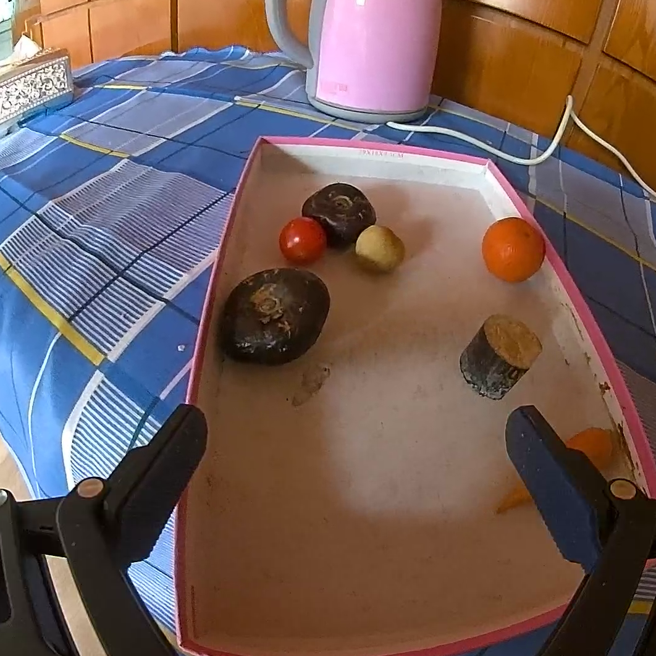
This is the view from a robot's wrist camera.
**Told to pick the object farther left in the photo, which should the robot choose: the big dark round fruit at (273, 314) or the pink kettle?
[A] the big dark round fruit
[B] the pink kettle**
A

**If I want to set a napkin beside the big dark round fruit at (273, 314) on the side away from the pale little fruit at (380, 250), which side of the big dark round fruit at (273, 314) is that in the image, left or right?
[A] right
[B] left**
B

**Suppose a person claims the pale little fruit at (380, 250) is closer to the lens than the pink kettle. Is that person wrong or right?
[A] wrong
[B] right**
B

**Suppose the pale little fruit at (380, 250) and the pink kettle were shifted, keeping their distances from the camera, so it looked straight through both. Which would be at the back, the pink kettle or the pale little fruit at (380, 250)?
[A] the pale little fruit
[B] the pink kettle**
B

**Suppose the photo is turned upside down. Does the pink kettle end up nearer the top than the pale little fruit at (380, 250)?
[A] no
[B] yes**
A

